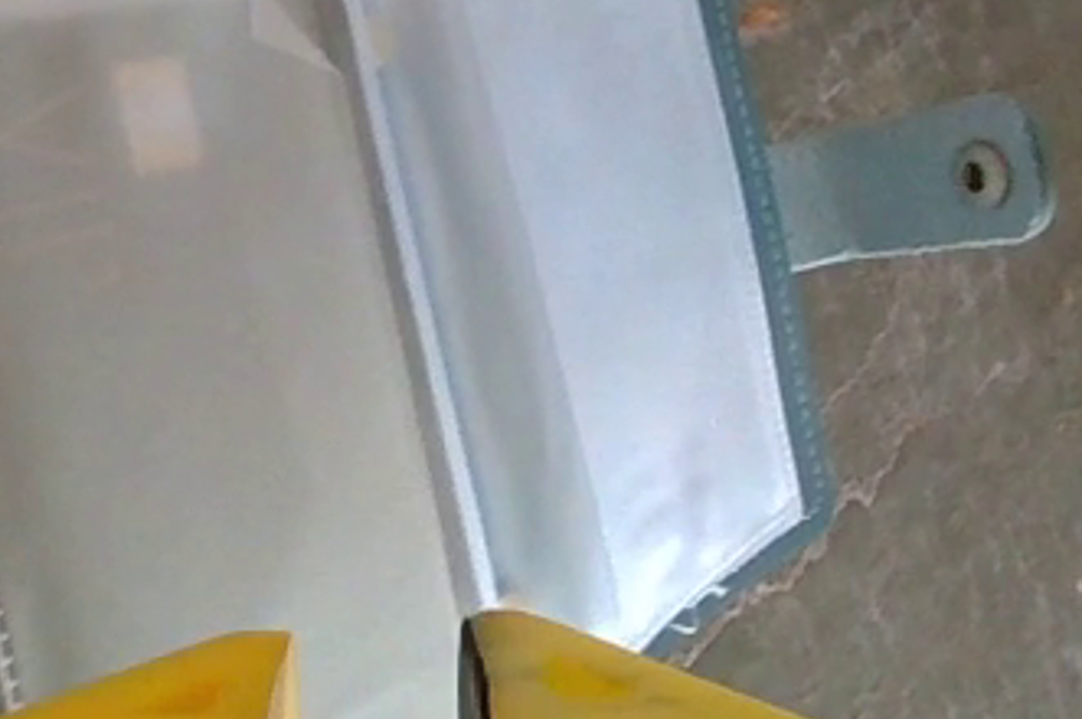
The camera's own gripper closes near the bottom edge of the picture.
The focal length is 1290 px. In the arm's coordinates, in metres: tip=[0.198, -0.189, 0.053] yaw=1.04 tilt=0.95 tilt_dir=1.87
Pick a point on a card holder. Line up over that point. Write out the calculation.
Card holder: pixel (184, 374)
Where the gripper would land: (144, 643)
Gap right in the image ~ 0.004 m
Gap up in the image ~ 0.024 m
Image right, in the arm's axes = (cos(yaw), sin(yaw)) = (cos(1.04), sin(1.04)) = (0.506, 0.862)
Image up, in the arm's axes = (-sin(yaw), cos(yaw)) = (-0.862, 0.506)
Move = gap right * image right + gap up * image up = 0.004 * (0.506, 0.862) + 0.024 * (-0.862, 0.506) = (-0.019, 0.016) m
Goal = tip + move = (0.198, -0.189) + (-0.019, 0.016) = (0.179, -0.173) m
Distance to move = sqrt((-0.019)**2 + 0.016**2) = 0.025 m
Lined up already (within 0.02 m)? 0.025 >= 0.02, so no
